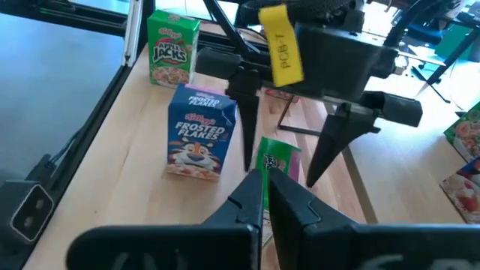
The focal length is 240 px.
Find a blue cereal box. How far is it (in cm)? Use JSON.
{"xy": [202, 109], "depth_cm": 25.5}
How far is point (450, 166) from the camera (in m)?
0.245
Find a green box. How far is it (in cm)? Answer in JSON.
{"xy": [174, 29], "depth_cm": 38.1}
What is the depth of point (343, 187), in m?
0.386
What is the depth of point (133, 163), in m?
0.331
